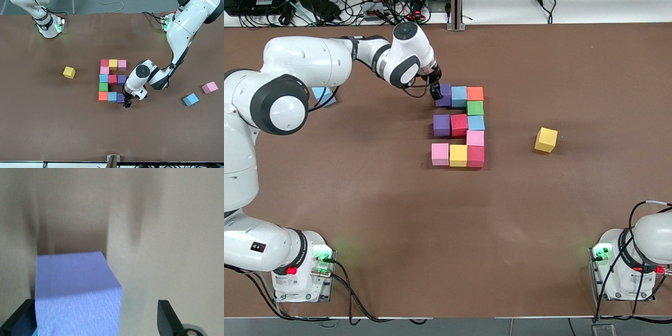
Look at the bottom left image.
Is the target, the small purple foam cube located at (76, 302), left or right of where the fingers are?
Left.
